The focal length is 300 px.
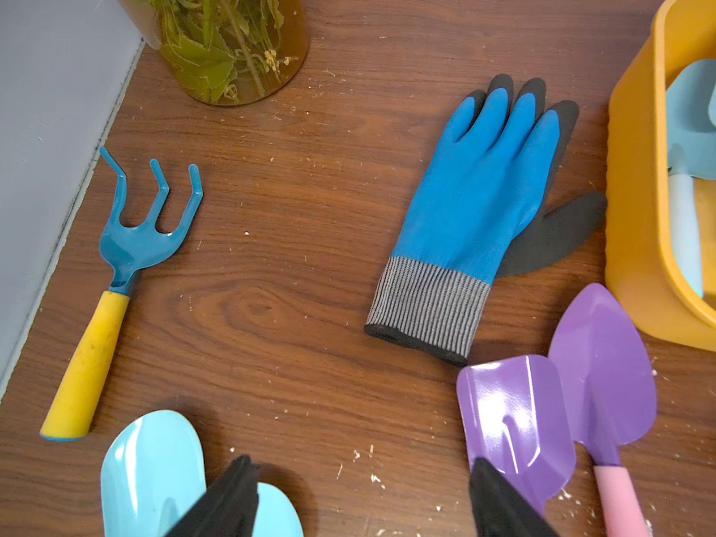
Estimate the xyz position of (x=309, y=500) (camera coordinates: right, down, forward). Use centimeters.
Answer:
(-3.3, 15.0, 19.9)

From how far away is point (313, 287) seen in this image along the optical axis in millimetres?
247

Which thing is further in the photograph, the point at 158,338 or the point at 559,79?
the point at 559,79

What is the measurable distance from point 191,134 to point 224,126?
0.109 ft

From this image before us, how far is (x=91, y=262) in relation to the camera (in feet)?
0.88

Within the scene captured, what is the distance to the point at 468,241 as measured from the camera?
0.23 meters

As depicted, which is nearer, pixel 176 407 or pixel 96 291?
pixel 176 407

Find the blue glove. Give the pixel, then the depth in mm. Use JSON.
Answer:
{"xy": [477, 194], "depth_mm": 245}

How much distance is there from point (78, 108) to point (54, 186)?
0.256 feet

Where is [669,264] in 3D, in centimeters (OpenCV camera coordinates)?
(18.0, -0.2, 17.5)

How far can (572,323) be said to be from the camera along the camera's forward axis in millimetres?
215

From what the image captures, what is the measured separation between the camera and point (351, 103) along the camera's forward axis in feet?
1.00

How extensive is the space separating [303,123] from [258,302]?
6.61 inches

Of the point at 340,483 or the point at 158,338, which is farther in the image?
the point at 158,338

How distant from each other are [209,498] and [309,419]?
0.15 metres

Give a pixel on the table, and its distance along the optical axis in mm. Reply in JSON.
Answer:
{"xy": [276, 302], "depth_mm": 245}

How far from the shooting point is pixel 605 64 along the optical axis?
0.992 feet

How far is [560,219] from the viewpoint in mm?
236

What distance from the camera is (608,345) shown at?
0.21 m
